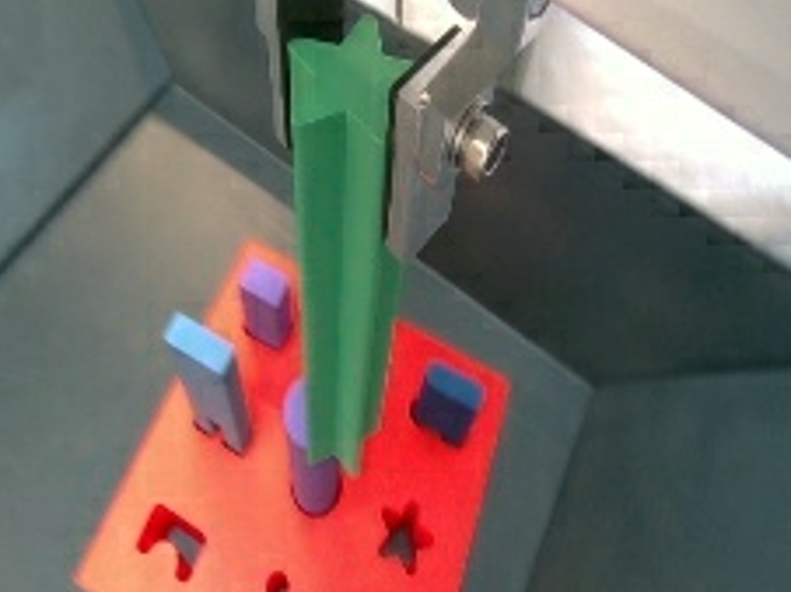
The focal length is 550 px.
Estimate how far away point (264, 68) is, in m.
0.515
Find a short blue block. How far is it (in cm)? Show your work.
Position in the image: (449, 401)
Edges: (435, 428), (461, 374)
Apparent size = sqrt((461 - 435)^2 + (428 - 374)^2) = 60 px
Actual size ≈ 4.1 cm
Depth = focal length * actual size / apparent size = 550 * 4.1 / 60 = 37.6 cm
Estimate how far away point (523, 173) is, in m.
0.417
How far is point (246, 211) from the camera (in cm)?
54.0
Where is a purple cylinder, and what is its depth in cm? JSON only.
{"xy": [316, 485], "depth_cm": 33.4}
